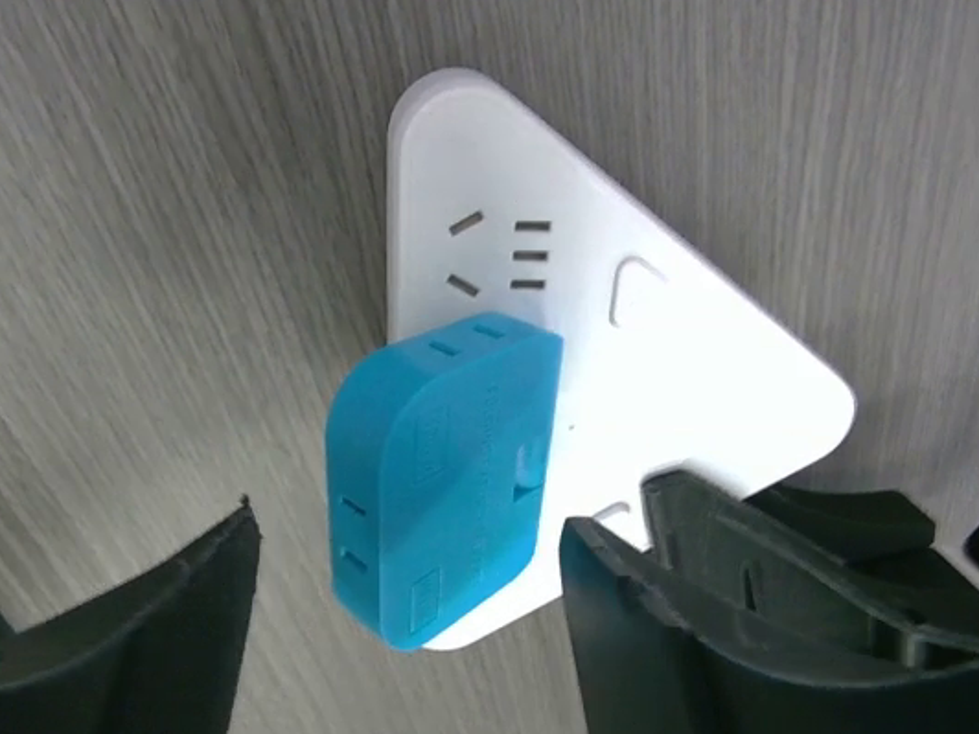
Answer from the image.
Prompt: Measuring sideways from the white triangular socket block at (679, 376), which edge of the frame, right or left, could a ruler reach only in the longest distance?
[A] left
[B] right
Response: A

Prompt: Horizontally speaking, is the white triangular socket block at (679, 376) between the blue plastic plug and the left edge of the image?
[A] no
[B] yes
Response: A

